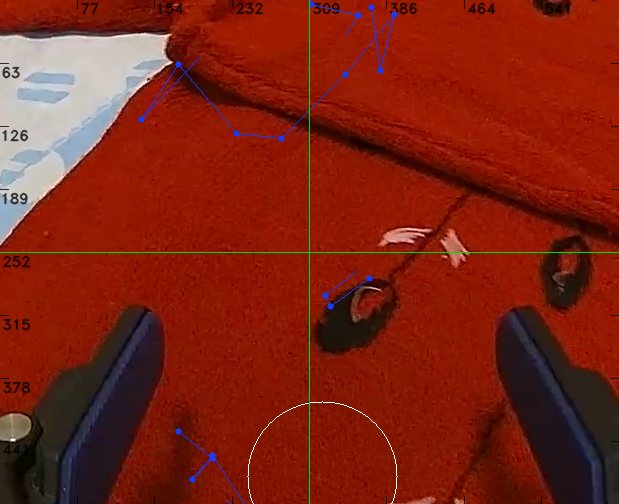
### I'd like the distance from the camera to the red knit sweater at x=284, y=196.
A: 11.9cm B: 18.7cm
B

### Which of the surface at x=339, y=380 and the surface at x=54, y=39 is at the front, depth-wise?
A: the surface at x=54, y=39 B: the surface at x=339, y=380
B

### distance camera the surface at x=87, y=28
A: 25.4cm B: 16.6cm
A

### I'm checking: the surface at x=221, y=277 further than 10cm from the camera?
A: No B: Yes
B

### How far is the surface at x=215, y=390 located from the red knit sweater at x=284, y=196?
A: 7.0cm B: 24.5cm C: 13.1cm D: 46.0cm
A

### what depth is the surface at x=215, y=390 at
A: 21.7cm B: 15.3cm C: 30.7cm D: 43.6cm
B

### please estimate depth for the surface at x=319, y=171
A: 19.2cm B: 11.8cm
A

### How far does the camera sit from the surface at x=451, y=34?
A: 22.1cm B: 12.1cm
A

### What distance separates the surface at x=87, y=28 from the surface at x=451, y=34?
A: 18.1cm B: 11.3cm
A

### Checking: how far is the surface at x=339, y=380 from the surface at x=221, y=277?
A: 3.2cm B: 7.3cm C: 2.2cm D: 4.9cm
D

